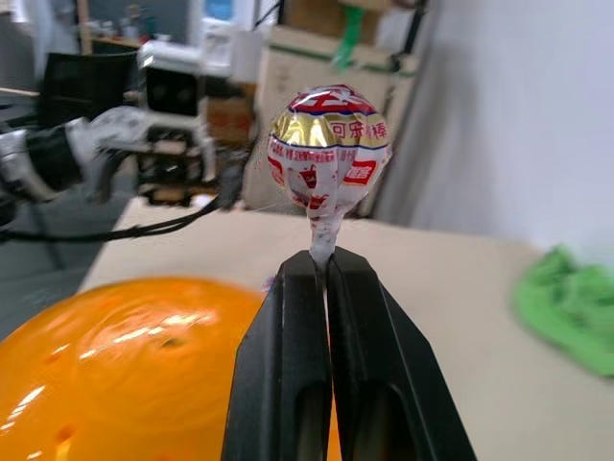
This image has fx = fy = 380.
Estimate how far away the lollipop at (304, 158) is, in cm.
9.4
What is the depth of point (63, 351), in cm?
15.2
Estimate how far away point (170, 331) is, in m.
0.156
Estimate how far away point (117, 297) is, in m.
0.180
